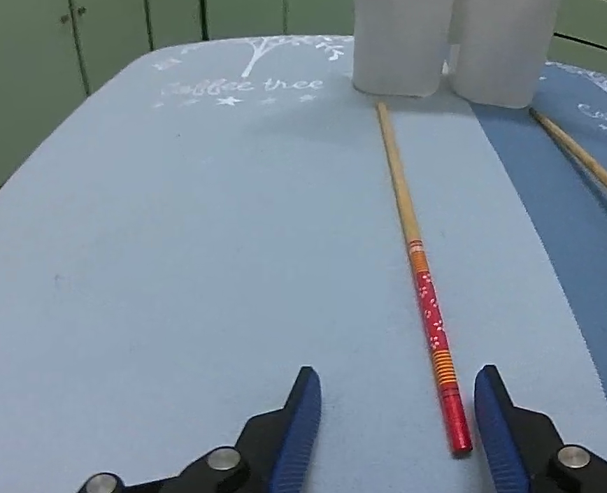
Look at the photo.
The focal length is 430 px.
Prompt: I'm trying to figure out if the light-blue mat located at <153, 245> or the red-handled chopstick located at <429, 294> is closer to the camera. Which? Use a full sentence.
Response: In this photo, of the light-blue mat located at <153, 245> and the red-handled chopstick located at <429, 294>, the one closer to the camera is the red-handled chopstick.

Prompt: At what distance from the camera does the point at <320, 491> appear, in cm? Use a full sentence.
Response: Along the camera's viewing axis, the point at <320, 491> is 10.5 cm out.

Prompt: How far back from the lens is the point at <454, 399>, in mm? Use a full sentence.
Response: The point at <454, 399> lies at roughly 117 mm from the camera.

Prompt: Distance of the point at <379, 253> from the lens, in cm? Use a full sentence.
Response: Seen from the camera, the point at <379, 253> lies at a depth of 17.3 cm.

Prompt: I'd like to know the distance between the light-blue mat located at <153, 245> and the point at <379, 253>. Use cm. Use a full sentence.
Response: The straight-line distance between the light-blue mat located at <153, 245> and the point at <379, 253> is 10.0 cm.

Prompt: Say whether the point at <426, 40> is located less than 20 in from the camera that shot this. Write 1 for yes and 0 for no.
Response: 1

